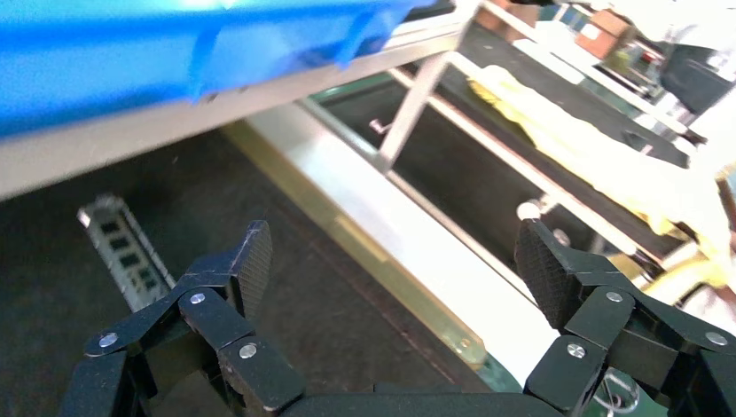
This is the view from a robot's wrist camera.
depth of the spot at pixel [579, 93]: 129.7 cm
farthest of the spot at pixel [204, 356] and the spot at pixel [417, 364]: The spot at pixel [417, 364]
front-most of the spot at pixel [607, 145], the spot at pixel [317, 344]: The spot at pixel [317, 344]
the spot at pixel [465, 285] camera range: 52.3 cm
